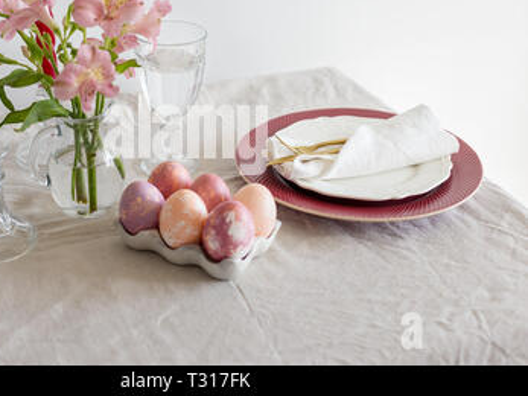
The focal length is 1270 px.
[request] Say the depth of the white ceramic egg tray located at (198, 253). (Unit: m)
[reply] 1.34
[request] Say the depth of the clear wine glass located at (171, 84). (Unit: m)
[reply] 1.46
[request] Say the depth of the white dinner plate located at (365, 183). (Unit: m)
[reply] 1.46
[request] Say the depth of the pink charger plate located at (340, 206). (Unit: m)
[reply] 1.43
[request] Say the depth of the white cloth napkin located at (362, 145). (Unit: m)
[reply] 1.49
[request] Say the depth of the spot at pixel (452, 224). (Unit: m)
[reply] 1.43
